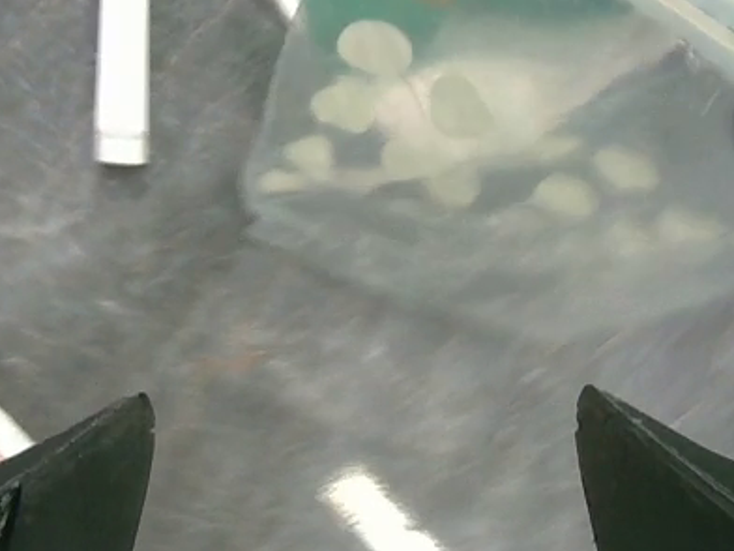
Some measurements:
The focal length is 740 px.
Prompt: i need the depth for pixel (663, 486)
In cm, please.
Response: It's 10.2 centimeters away.

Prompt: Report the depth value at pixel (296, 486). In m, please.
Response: Looks like 0.412 meters.

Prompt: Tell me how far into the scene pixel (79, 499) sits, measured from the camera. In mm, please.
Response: I'd say 109 millimeters.

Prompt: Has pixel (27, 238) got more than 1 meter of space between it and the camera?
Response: no

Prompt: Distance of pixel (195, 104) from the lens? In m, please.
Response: 0.487 meters.

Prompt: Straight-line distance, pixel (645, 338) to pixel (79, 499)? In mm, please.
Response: The distance is about 472 millimeters.

